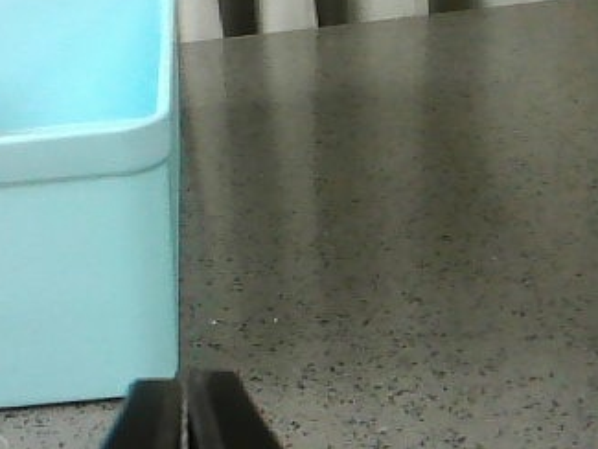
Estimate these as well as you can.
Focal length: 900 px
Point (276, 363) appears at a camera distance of 32.6 cm.
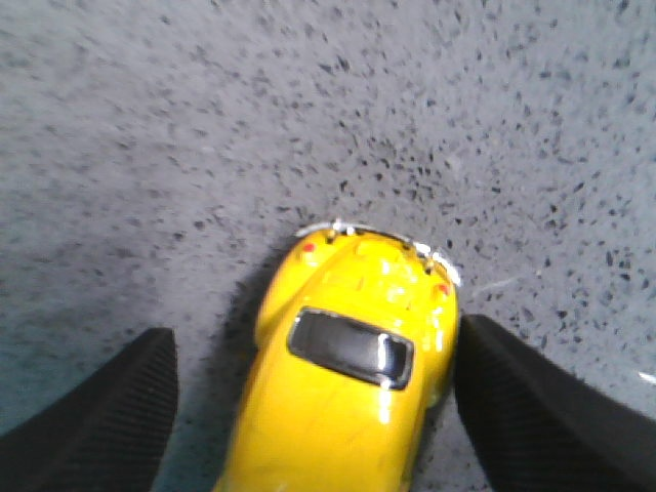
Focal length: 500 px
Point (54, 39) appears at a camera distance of 14.7 cm.
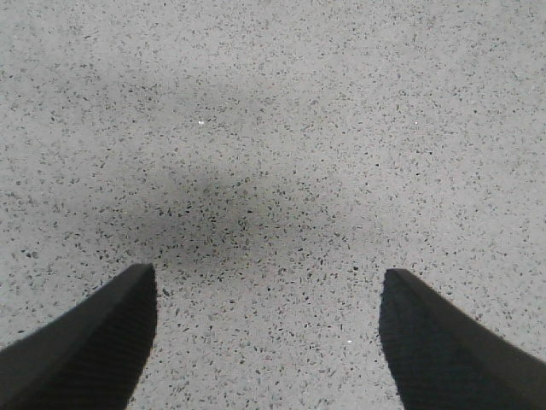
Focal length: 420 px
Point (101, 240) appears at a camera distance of 26.2 cm.
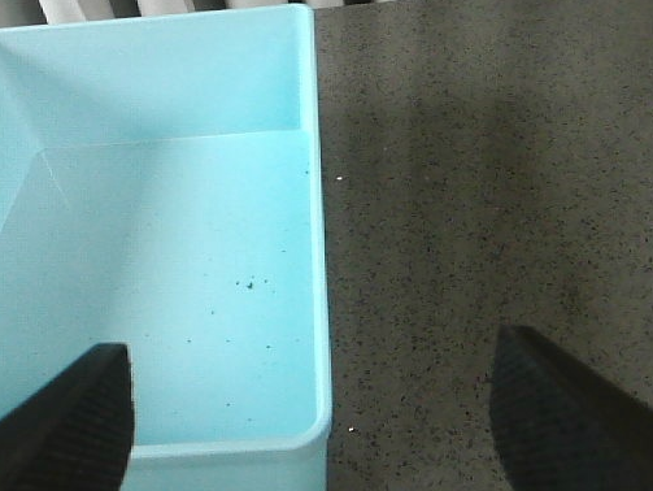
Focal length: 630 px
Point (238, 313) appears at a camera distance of 38.1 cm.
